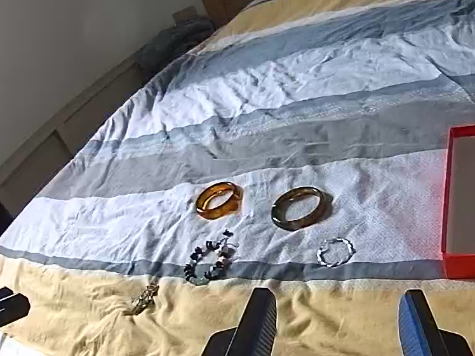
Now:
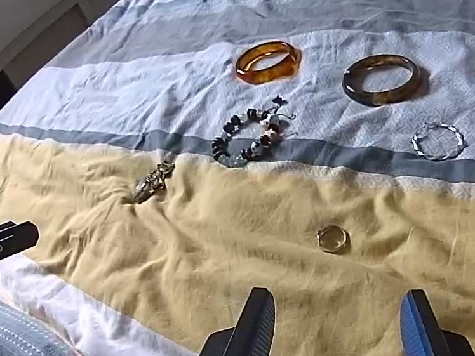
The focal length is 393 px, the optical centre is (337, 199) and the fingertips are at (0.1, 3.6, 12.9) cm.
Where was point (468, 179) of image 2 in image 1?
[353, 277]
